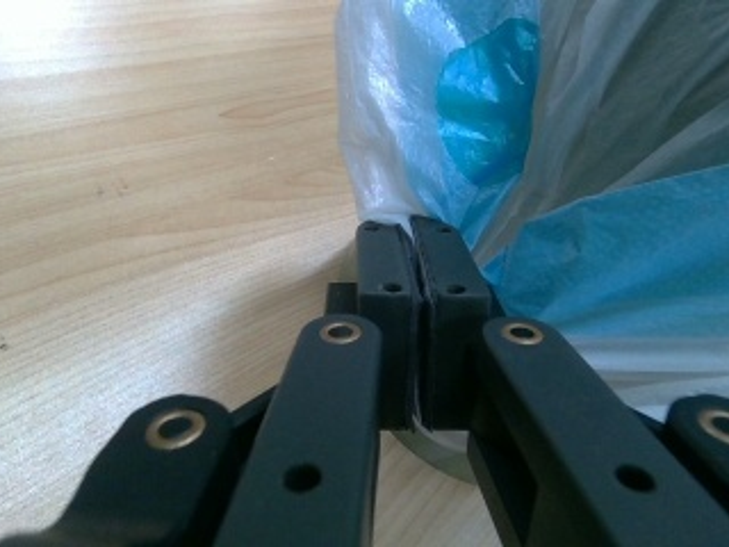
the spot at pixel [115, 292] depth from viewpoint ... 20.4 centimeters
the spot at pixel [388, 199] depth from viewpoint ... 12.9 centimeters
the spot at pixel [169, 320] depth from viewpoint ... 20.8 centimeters
